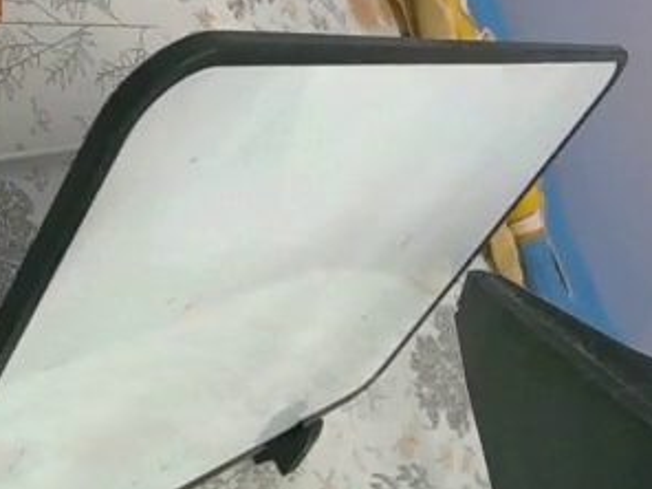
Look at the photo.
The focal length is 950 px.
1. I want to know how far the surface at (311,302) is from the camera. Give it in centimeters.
31.9
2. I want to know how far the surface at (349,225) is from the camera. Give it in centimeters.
29.1
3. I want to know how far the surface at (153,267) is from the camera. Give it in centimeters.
21.2
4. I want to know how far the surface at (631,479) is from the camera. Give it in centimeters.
9.6
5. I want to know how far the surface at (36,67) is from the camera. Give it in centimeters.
39.1
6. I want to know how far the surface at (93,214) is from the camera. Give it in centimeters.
17.5
